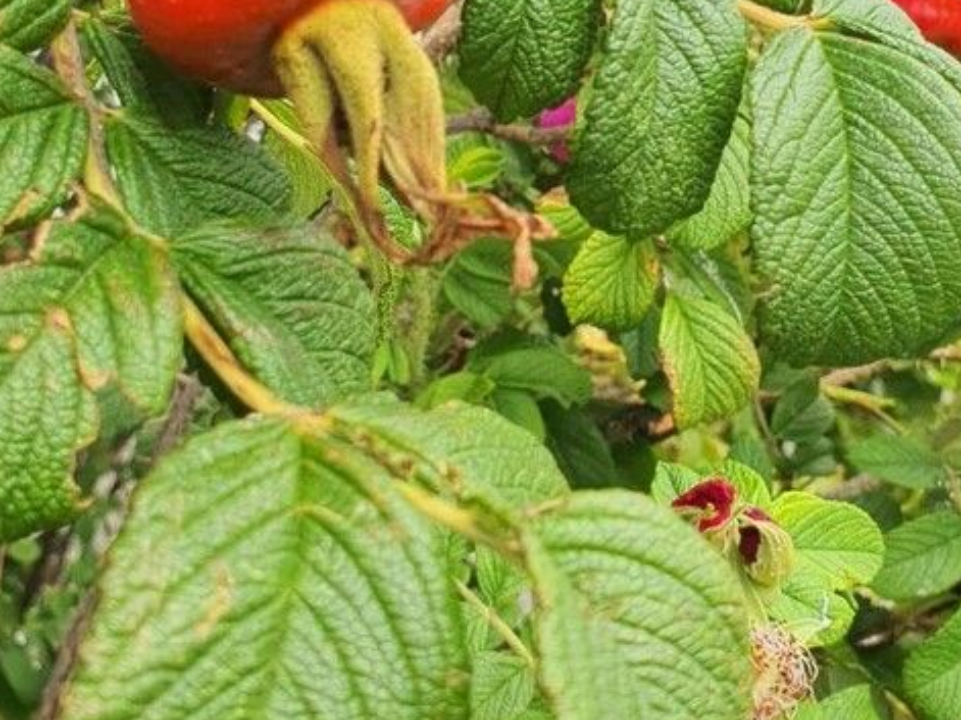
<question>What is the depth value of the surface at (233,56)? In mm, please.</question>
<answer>~215 mm</answer>
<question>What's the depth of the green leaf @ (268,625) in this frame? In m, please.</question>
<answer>~0.176 m</answer>
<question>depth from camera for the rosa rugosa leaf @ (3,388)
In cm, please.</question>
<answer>~18.8 cm</answer>
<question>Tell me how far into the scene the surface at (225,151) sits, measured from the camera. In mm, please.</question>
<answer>~225 mm</answer>
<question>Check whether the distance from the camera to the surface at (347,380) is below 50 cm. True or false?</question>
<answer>true</answer>
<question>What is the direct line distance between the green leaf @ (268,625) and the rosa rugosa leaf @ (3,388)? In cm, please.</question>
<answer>~3.1 cm</answer>
